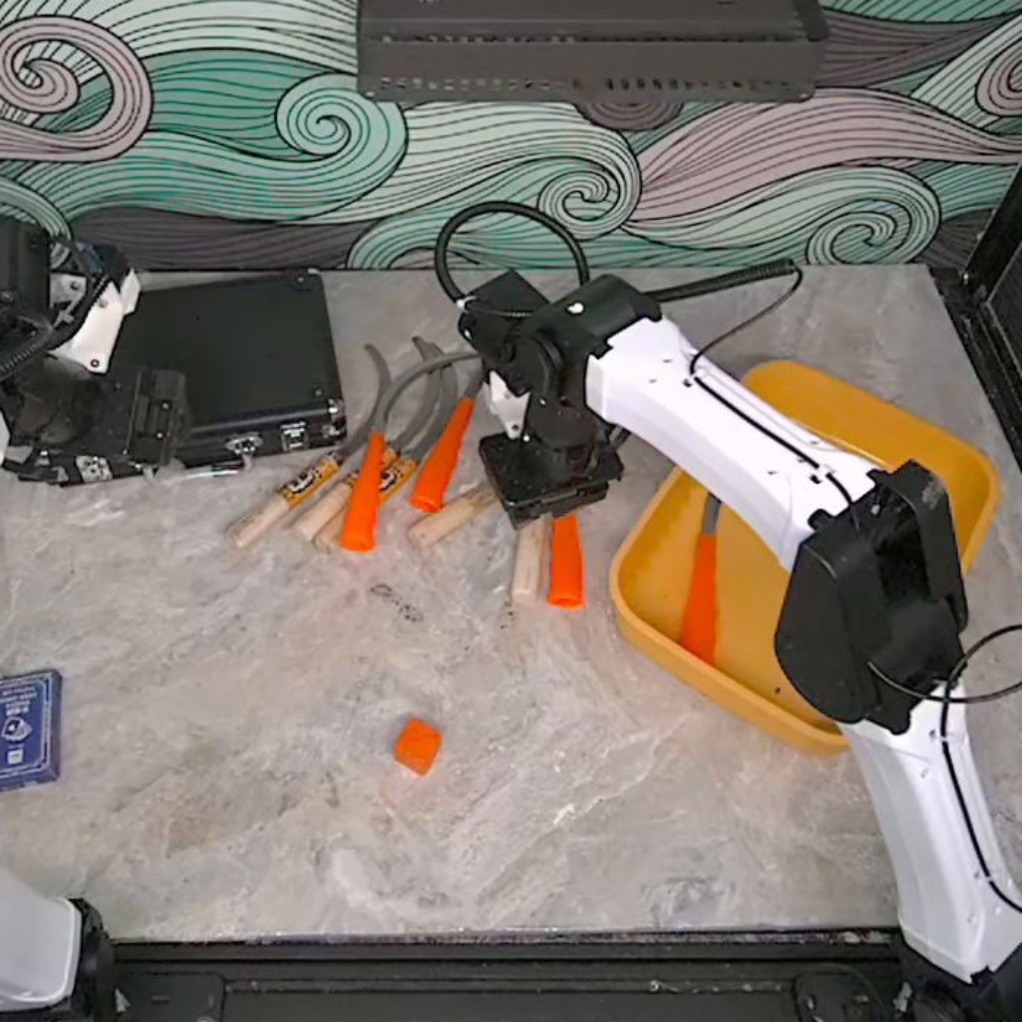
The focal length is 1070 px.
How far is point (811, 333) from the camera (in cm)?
118.6
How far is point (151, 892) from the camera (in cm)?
81.3
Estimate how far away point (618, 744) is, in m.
0.890
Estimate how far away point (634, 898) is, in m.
0.812
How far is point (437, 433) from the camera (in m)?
1.088
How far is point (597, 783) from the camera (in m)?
0.869
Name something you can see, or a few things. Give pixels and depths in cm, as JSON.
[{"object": "blue card pack", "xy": [19, 711], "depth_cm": 88.2}, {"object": "small orange block", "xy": [414, 747], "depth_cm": 86.0}]
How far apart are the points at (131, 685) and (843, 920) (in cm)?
59.9
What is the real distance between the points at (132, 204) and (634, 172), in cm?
56.1
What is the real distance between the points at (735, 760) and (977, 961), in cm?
25.8
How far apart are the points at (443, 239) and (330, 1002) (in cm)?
57.3
